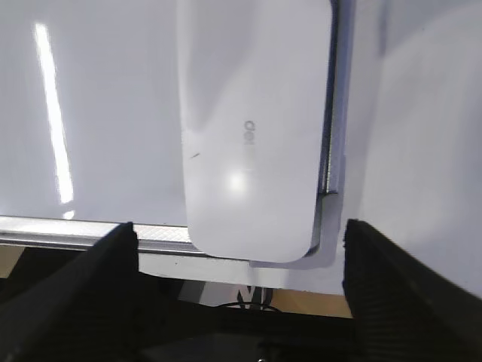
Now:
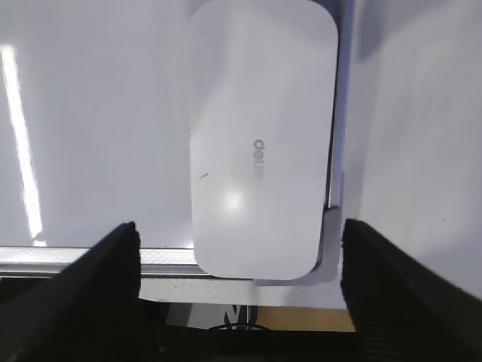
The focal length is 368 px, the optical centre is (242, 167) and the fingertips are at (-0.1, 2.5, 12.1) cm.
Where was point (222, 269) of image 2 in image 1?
[215, 249]
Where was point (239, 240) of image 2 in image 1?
[232, 221]
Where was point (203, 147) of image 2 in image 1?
[195, 126]
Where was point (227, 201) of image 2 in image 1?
[221, 182]
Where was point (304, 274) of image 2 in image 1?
[298, 257]
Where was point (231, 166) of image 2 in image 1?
[223, 146]
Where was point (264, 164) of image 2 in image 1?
[255, 145]
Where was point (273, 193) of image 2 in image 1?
[265, 175]
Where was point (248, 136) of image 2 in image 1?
[239, 117]
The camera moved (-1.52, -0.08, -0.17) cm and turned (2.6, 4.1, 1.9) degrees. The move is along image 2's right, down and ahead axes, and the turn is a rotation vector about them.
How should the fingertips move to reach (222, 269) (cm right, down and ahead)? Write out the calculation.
Match in image 1: (215, 249)
Lens distortion: small
Without the rotation = (215, 249) rotated by (-2.6, -4.1, -1.9) degrees = (191, 269)
Disparity in x = 191 - 222 = -31 px
Pixels from centre = 191 - 242 = -51 px
Depth = (focal length * move right - pixels from centre * move ahead) / disparity = (368 * (-1.52) - (-51) * (-0.17)) / (-31) = (-559.36 - 8.67) / (-31) = -568.03 / (-31) = 18.3 cm
Right of the camera = (x - centre x) * depth / focal length = (222 - 242) * 18.3 / 368 = -1.0 cm
Down from the camera = (y - centre y) * depth / focal length = (269 - 167) * 18.3 / 368 = 5.1 cm
From the fingertips = (right, down, depth) - fingertips = (-1.0, 5.1, 18.3) - (-0.1, 2.5, 12.1) = (-0.9, 2.6, 6.2) cm
Would closing now pinch that exact spot? no
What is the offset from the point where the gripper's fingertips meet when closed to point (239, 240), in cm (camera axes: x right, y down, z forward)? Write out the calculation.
Match in image 1: (232, 221)
Lens distortion: small
Without the rotation = (232, 221) rotated by (-2.6, -4.1, -1.9) degrees = (207, 239)
Disparity in x = 207 - 239 = -32 px
Pixels from centre = 207 - 242 = -35 px
Depth = (focal length * move right - pixels from centre * move ahead) / disparity = (368 * (-1.52) - (-35) * (-0.17)) / (-32) = (-559.36 - 5.95) / (-32) = -565.31 / (-32) = 17.7 cm
Right of the camera = (x - centre x) * depth / focal length = (239 - 242) * 17.7 / 368 = -0.1 cm
Down from the camera = (y - centre y) * depth / focal length = (240 - 167) * 17.7 / 368 = 3.5 cm
From the fingertips = (right, down, depth) - fingertips = (-0.1, 3.5, 17.7) - (-0.1, 2.5, 12.1) = (0.0, 1.0, 5.6) cm
Would closing now pinch that exact spot? no
